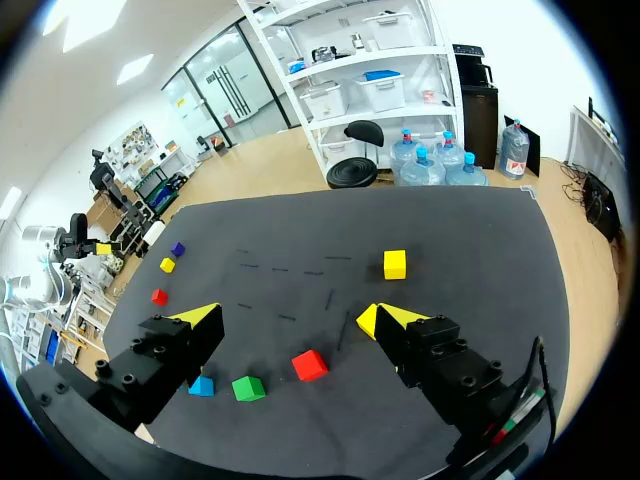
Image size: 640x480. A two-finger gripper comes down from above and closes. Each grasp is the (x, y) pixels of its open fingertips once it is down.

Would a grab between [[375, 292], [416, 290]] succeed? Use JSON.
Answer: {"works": false, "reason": "misses"}

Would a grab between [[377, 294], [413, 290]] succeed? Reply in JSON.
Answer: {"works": false, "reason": "misses"}

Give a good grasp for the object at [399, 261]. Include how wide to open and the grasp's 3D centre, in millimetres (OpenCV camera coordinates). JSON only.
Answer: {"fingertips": [[378, 269], [412, 267]], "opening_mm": 52, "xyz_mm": [129, 52, 286]}

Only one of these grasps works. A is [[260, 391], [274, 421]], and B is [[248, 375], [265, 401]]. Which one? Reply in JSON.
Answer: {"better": "B", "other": "finger_hits_object"}

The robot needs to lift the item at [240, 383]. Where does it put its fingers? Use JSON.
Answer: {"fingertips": [[247, 375], [259, 404]]}

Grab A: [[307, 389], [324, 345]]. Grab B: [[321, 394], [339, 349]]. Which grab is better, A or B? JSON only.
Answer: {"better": "A", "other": "slips"}

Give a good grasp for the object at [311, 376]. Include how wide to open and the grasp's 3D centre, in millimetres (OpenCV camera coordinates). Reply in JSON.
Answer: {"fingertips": [[295, 375], [331, 358]], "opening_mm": 53, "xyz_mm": [9, 173, 233]}

